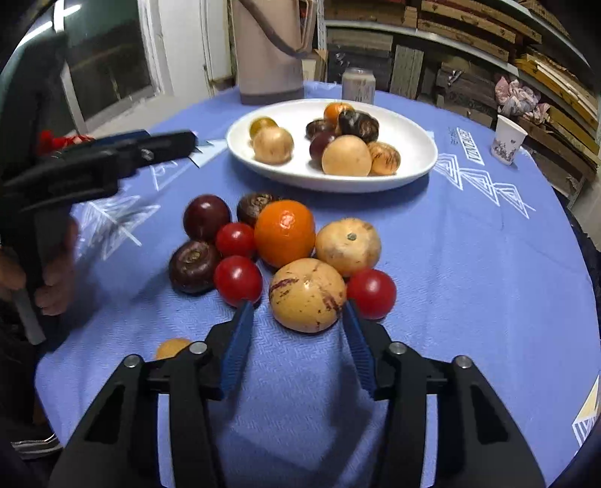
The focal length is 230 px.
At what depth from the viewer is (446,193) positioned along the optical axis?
0.715 ft

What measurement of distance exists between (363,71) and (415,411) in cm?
47.7

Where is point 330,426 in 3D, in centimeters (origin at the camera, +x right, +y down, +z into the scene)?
(1.8, 9.7, 9.5)

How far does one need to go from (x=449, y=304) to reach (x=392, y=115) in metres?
0.287

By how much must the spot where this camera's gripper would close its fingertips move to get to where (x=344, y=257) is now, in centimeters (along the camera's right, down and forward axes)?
(2.8, -3.0, 1.0)

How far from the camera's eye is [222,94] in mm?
533

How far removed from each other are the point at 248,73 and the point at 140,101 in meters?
1.096

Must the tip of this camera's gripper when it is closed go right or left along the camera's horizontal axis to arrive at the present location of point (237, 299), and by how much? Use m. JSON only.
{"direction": "left", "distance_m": 0.036}

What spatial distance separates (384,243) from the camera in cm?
17.7

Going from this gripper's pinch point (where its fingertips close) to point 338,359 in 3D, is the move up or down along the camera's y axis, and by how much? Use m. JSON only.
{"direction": "down", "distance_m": 0.029}

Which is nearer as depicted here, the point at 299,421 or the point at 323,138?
the point at 299,421

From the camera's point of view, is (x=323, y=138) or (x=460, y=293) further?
(x=323, y=138)

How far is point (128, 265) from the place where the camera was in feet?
0.554

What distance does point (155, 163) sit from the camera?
4.23 inches

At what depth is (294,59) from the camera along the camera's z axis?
374 mm

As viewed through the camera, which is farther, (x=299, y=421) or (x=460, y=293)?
(x=460, y=293)

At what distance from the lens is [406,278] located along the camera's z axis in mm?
155

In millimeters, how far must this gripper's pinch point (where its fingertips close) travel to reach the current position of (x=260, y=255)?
44

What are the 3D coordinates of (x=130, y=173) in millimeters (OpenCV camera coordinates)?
(-80, -36, 86)

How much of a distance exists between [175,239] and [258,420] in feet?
0.530

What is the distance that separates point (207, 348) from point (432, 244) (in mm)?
182

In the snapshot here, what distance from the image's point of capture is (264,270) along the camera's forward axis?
0.537ft

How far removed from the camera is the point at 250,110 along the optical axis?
0.420 metres

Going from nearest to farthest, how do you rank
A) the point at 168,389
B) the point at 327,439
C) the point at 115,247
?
the point at 168,389 → the point at 327,439 → the point at 115,247

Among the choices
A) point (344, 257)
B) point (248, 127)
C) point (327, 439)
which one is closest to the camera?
point (327, 439)

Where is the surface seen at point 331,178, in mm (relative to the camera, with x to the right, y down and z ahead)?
(26, -53, 170)

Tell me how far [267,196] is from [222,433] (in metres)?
0.173
